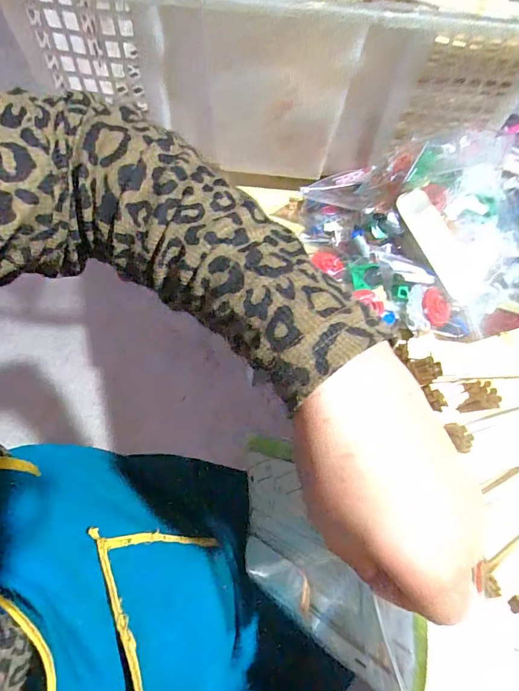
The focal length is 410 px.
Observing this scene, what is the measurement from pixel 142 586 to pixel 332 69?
47.5cm

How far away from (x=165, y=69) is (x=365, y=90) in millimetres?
179

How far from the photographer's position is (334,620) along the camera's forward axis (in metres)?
0.294

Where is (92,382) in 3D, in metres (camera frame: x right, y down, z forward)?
(-0.514, 0.114, 1.252)

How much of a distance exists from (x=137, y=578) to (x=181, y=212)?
31.4cm

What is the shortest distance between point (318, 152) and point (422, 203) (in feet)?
0.448

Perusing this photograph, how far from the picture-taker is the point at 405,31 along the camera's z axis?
0.313 meters

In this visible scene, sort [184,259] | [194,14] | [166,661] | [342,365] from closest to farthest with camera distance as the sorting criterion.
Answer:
[342,365] → [184,259] → [194,14] → [166,661]

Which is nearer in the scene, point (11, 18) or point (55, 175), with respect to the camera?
point (55, 175)

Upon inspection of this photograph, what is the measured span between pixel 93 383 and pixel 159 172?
1161mm

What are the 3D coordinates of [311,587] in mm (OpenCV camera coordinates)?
(41, 189, 317)

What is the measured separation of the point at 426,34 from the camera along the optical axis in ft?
1.045

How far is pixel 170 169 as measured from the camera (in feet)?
0.670

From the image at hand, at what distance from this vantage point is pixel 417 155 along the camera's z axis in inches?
13.21

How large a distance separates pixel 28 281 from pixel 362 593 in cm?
123.2

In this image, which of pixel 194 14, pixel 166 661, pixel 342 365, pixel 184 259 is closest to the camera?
pixel 342 365

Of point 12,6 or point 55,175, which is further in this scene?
point 12,6

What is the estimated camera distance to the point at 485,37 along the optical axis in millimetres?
324

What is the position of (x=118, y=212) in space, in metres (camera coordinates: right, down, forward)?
(-0.071, -0.067, 0.205)

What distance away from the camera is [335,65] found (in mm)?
346

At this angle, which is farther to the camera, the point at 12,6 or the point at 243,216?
the point at 12,6

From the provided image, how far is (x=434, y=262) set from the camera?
357 millimetres

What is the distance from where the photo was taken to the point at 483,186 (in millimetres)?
382
